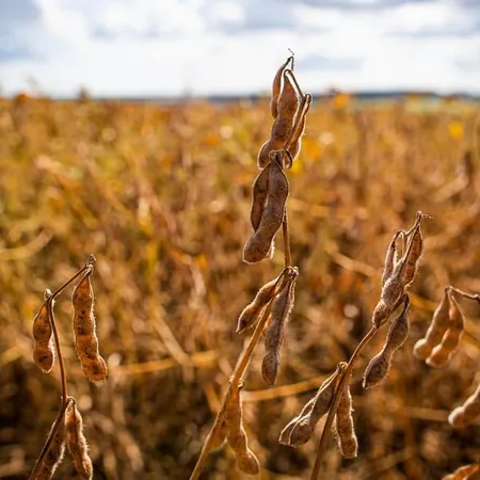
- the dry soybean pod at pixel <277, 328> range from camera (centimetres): 53.4
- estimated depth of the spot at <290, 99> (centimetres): 54.4
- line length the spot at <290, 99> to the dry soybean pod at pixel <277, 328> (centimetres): 9.8
